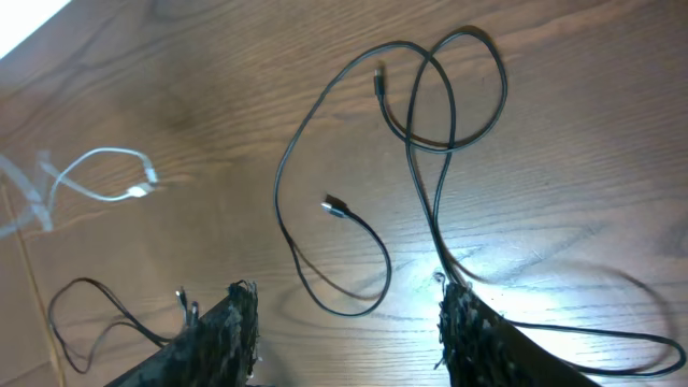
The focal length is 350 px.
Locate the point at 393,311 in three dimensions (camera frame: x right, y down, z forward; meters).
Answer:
(0.065, 0.147, 0.427)

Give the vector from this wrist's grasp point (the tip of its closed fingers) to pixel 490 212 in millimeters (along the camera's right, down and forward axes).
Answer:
(160, -13, 275)

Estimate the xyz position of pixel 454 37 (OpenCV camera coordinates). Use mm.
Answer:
(118, -160, 360)

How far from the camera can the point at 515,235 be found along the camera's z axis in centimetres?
36.4

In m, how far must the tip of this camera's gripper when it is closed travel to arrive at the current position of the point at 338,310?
0.38

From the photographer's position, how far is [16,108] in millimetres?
672

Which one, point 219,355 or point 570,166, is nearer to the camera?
point 219,355

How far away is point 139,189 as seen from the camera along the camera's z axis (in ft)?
1.87

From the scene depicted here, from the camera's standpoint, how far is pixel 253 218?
489 millimetres

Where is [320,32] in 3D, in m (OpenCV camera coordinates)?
(-0.024, -0.190, 0.415)

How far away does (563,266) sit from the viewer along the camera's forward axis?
0.35m

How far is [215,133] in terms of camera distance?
1.623ft

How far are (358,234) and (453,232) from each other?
0.11 m

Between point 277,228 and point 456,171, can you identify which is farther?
point 277,228

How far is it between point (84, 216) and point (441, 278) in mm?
634

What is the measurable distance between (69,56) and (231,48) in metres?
0.35

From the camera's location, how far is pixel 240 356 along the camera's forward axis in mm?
91

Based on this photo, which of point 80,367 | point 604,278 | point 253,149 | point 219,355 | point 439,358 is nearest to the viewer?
point 219,355

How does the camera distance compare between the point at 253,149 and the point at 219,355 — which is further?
the point at 253,149

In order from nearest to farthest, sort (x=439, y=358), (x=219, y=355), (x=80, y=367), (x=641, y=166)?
(x=219, y=355)
(x=641, y=166)
(x=439, y=358)
(x=80, y=367)

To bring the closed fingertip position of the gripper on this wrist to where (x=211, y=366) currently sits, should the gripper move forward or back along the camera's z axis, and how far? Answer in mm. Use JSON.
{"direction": "back", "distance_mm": 20}

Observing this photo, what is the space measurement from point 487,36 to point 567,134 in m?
0.12

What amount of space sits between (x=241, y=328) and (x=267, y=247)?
1.324 ft

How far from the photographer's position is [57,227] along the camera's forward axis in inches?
26.44

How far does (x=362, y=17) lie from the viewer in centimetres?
39.5

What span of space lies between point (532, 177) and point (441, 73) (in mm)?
143

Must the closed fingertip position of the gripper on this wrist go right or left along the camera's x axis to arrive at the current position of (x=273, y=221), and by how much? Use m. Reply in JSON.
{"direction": "left", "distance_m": 0.091}
